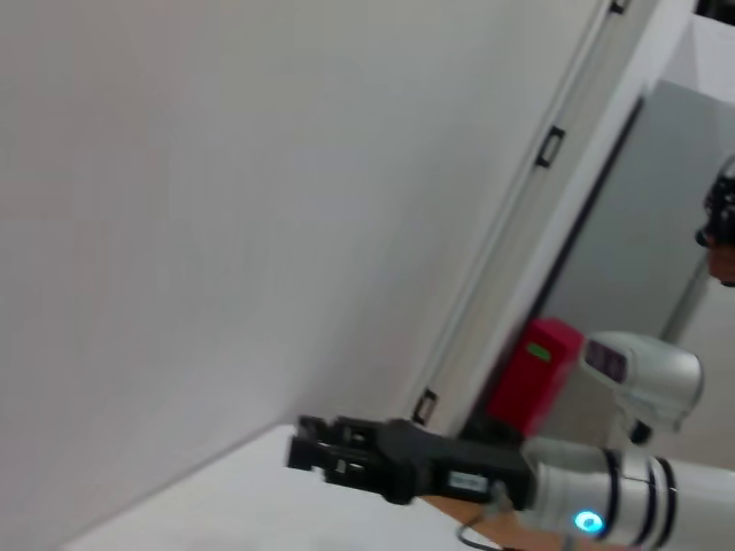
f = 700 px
For a two-finger grasp, how wide is the red box? Give it in m. No need to be exact. Leave out the unit.
0.2

how long is the red box actually, not in the image
Give it in m. No need to be exact. Leave out the unit.
0.4

